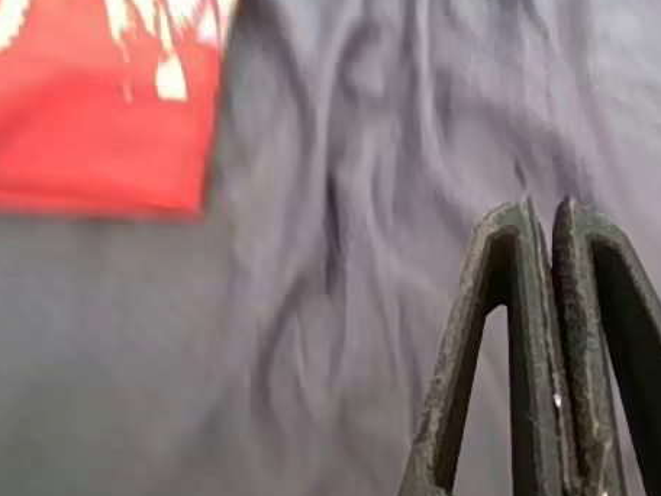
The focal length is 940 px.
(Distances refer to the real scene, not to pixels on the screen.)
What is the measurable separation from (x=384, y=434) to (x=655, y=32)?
24.0 cm

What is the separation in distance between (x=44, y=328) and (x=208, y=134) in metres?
0.094

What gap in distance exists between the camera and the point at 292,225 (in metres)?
0.361

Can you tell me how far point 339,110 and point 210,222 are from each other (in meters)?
0.072

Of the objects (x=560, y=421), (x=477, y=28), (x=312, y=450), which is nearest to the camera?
(x=560, y=421)

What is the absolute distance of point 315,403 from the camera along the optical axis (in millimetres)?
332

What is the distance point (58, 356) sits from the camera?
35.7cm

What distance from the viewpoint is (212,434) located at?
338 millimetres

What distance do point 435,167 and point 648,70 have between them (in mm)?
121

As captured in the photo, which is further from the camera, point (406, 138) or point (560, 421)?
point (406, 138)

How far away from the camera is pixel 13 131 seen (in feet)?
1.192

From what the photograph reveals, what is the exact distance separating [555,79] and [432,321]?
13.7 cm

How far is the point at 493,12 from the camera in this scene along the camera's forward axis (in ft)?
1.437

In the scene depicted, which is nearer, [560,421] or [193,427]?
[560,421]

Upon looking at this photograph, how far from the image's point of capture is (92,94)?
0.359m

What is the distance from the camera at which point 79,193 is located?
0.368 metres

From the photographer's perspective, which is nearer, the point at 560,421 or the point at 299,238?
the point at 560,421

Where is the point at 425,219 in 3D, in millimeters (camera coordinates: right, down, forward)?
(36, -11, 356)

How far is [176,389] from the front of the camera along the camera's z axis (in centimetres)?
34.6

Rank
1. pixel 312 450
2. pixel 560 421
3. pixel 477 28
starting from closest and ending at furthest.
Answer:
pixel 560 421 < pixel 312 450 < pixel 477 28

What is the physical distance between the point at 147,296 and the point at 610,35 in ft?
0.793

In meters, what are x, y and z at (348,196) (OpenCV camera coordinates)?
(0.007, -0.020, 0.364)

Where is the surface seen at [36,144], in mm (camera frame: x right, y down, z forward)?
(-107, -38, 364)
